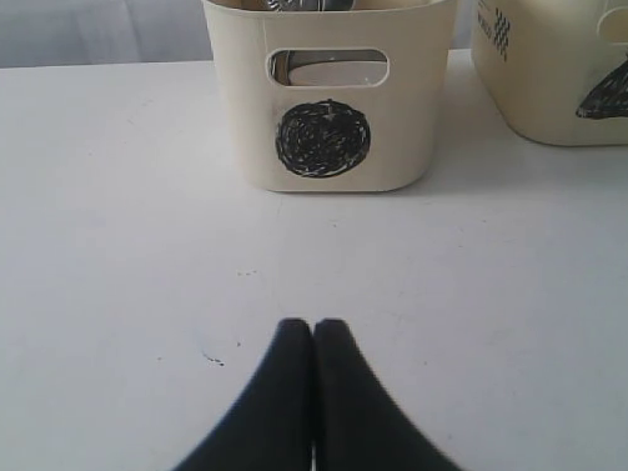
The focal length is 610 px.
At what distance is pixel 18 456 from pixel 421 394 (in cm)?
19.8

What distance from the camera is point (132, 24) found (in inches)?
28.89

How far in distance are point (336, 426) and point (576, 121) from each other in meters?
0.468

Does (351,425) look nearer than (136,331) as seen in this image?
Yes

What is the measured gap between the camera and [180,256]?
0.414 metres

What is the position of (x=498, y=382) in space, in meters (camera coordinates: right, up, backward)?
(0.095, -0.075, -0.325)

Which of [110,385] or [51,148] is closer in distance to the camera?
[110,385]

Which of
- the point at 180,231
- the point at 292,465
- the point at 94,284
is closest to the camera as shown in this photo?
the point at 292,465

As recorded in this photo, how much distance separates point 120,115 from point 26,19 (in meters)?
0.258

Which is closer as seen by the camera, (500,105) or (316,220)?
(316,220)

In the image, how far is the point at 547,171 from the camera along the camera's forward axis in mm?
484

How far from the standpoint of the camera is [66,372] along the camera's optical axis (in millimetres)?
339

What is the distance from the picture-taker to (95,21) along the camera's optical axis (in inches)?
28.84

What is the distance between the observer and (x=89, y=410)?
1.047 ft

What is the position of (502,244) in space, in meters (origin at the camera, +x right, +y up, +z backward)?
(0.126, -0.006, -0.415)

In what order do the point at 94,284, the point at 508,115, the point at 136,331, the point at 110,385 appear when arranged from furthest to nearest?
1. the point at 508,115
2. the point at 94,284
3. the point at 136,331
4. the point at 110,385

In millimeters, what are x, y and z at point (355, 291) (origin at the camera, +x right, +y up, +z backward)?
(25, -35, -383)

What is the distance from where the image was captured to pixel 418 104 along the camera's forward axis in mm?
417

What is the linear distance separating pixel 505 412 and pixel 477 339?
4.9cm

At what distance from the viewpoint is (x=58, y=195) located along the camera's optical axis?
0.480m

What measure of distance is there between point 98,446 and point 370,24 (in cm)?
27.5

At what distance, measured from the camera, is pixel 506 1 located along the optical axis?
502 millimetres

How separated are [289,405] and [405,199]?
38.5cm
